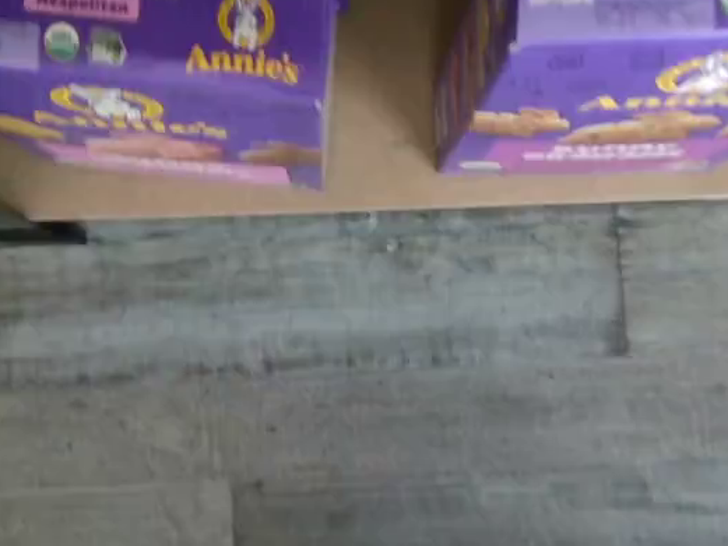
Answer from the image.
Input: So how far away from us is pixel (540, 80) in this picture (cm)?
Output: Roughly 27.5 cm.
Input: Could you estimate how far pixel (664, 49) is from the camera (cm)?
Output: Roughly 25.2 cm.
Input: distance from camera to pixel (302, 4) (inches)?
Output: Roughly 9.4 in.
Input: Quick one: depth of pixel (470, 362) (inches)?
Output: Roughly 19.8 in.
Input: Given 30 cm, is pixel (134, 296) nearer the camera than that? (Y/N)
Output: N.
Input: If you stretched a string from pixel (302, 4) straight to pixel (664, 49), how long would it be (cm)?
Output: Roughly 10.7 cm.
